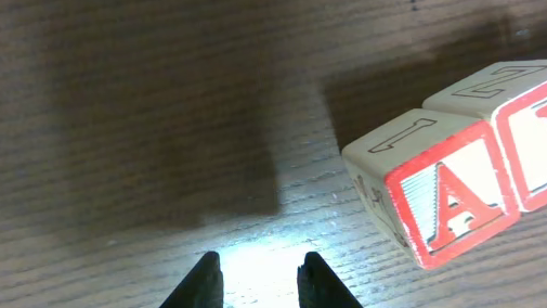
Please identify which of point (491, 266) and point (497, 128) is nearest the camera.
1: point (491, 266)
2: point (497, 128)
2
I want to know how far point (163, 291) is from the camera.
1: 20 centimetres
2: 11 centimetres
2
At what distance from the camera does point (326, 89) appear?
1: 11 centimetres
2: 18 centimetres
1
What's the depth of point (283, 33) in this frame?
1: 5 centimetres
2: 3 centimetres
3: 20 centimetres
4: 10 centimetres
4
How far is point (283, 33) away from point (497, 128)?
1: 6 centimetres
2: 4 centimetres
1
